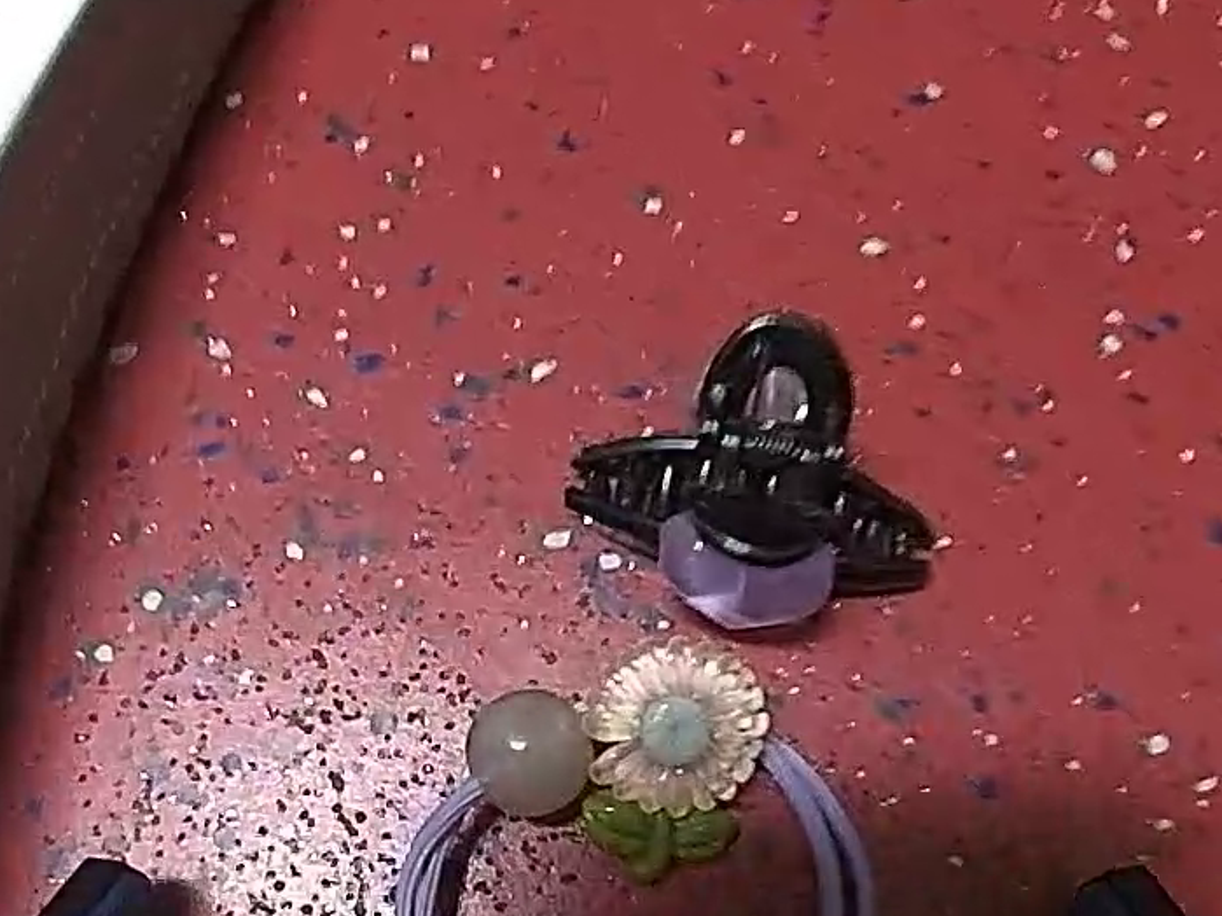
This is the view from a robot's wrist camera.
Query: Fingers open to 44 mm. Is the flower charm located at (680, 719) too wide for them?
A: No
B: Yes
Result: A: No
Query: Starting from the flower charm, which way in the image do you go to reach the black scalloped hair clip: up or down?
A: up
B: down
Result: A: up
